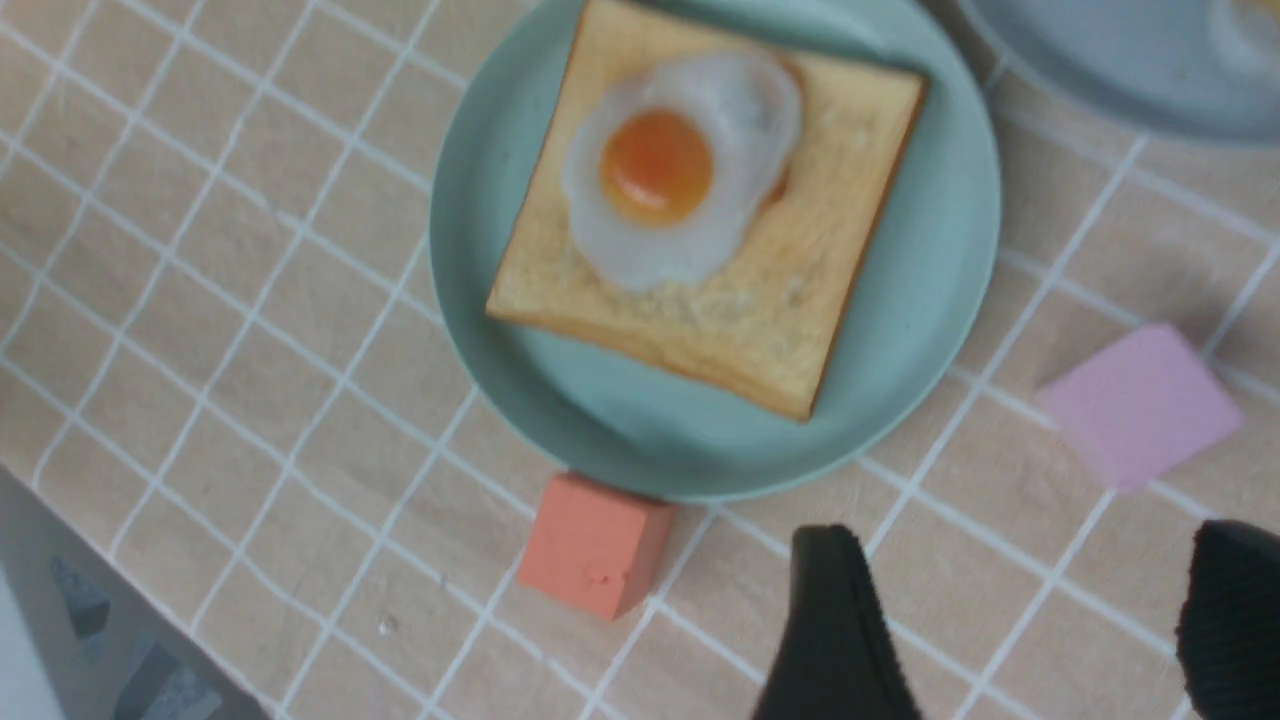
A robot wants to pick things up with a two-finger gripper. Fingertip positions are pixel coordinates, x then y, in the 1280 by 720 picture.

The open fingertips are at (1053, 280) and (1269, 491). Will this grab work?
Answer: Yes

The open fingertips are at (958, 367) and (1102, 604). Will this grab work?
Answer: No

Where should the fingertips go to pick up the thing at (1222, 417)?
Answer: [[1033, 464], [1213, 350]]

